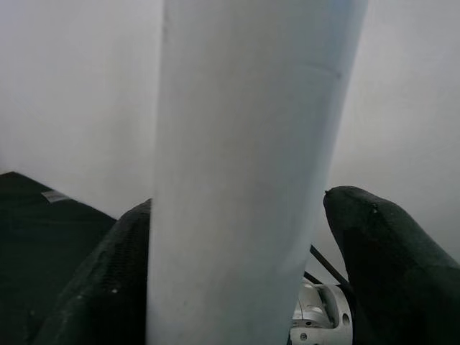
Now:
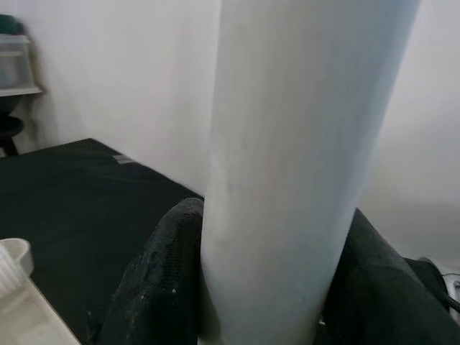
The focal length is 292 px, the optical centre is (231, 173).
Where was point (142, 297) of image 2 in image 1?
on the gripper
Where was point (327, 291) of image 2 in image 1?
on the gripper
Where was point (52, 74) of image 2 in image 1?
out of view
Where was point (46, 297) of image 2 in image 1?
out of view
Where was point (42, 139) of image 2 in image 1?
out of view
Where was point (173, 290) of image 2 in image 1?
on the gripper
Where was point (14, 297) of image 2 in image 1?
out of view
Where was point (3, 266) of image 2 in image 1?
out of view
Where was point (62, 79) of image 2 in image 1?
out of view
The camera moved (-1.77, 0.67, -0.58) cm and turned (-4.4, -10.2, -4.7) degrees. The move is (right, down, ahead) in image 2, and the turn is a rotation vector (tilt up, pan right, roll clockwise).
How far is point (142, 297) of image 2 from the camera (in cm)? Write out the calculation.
Same point in image 1: it moves with the camera, so can't triangulate
Depth by eye ≈ 5.6 cm
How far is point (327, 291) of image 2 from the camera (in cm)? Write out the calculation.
Same point in image 1: it moves with the camera, so can't triangulate
Depth by eye ≈ 6.6 cm
